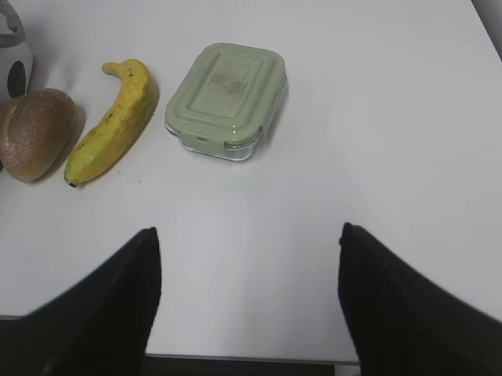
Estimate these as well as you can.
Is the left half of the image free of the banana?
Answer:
No
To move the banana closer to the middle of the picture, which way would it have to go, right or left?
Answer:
Right
